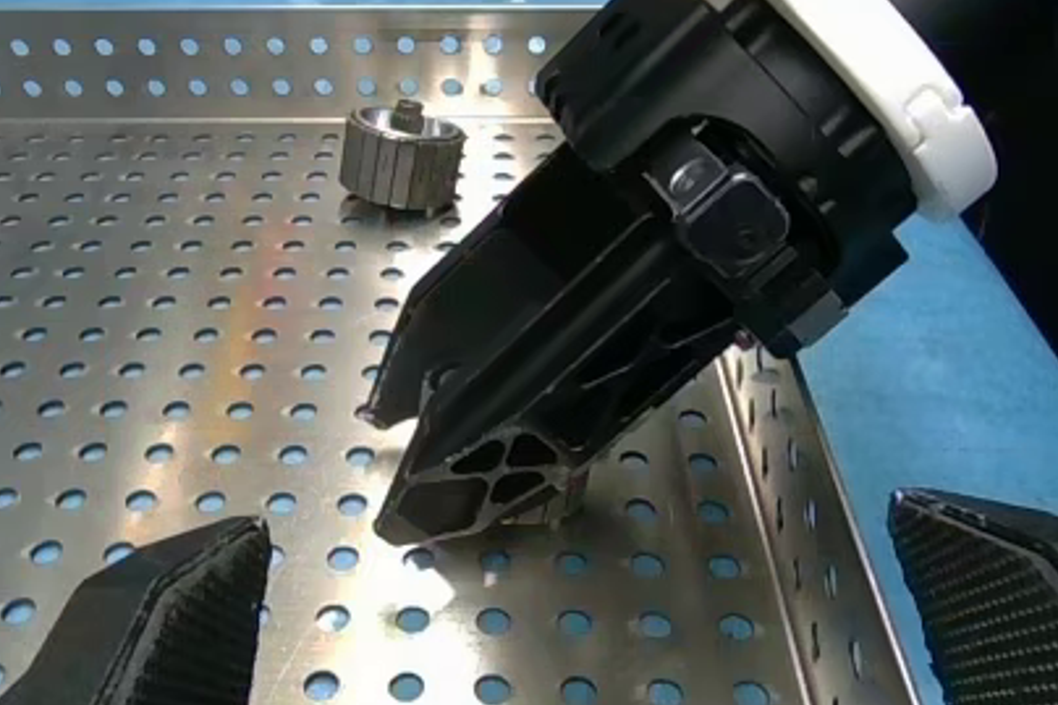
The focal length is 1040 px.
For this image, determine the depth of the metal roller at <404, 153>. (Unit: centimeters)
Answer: 30.0 cm
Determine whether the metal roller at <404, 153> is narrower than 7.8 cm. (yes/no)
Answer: yes
